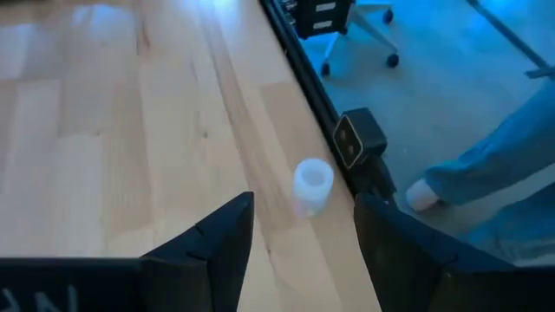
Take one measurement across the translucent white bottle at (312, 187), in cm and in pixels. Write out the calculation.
Physical size ≈ 3.1 cm
Endpoints: (293, 187), (331, 187)
Size in the image = 331 - 293 = 38 px
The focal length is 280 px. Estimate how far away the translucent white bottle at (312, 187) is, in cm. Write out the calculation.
Distance from the camera = focal length × physical size / size in the image = 280 × 3.1 / 38 = 22.8 cm
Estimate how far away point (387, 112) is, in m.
1.31
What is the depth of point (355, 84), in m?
1.39
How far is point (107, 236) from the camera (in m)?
0.26
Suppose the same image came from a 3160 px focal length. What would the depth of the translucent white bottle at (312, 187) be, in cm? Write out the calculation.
Distance from the camera = focal length × physical size / size in the image = 3160 × 3.1 / 38 = 257.8 cm
